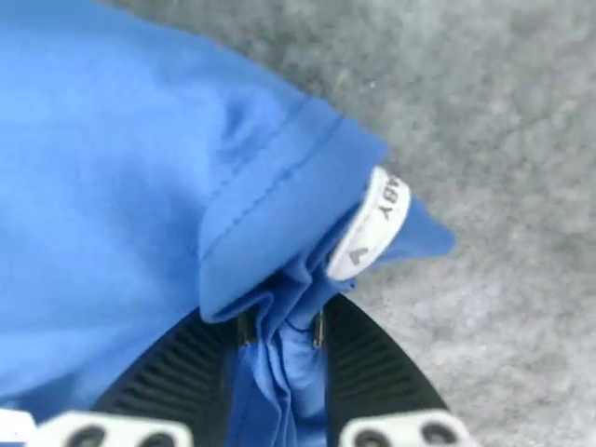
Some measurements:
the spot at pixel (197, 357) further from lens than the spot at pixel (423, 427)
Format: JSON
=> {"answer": true}
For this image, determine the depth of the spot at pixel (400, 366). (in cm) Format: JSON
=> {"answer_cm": 9.4}
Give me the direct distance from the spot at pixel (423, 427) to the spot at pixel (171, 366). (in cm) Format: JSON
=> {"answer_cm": 5.3}
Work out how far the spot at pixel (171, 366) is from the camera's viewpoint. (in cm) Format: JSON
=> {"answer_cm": 9.3}
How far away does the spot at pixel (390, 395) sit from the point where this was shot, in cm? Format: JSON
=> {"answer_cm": 8.7}
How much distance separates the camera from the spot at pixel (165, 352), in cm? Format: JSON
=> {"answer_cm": 9.6}
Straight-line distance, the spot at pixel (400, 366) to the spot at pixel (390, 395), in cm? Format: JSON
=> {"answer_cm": 0.9}
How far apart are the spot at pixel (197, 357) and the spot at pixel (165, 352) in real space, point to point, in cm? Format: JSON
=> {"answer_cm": 0.7}
